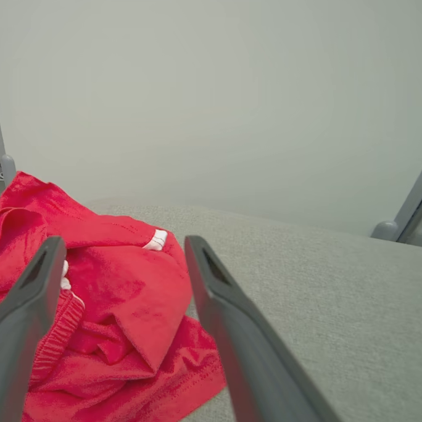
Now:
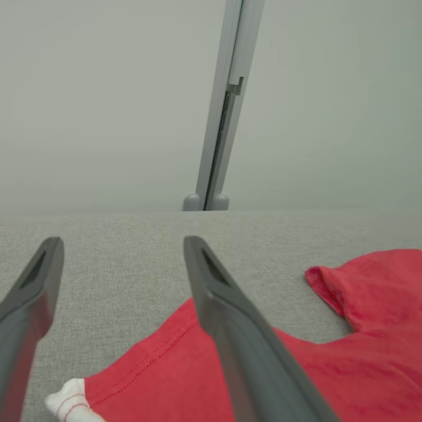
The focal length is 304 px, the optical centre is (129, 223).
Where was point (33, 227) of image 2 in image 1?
[251, 225]
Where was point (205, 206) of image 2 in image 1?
[399, 238]
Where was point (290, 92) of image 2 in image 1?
out of view
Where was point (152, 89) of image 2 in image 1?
[378, 98]
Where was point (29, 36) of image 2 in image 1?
[257, 32]
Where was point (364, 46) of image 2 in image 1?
out of view
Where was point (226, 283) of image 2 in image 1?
on the gripper
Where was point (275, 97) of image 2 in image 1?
out of view
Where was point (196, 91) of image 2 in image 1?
out of view
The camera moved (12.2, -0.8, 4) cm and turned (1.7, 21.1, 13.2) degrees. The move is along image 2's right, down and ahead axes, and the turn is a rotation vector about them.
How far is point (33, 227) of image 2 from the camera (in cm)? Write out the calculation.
In image 1: (251, 225)
Lens distortion: small
Without the rotation = (251, 225) rotated by (-1.7, -21.1, -13.2) degrees = (132, 220)
Shift in x = 132 − 33 = 99 px
Pixels from centre = 132 − 129 = 3 px
Depth = (focal length × move right − pixels from centre × move ahead) / shift = (304 × 12.2 − 3 × 4) / 99 = (3708.8 − 12) / 99 = 3696.8 / 99 = 37.3 cm
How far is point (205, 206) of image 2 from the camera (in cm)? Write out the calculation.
In image 1: (399, 238)
Lens distortion: too large to triangulate
Depth by eye ≈ 78.9 cm
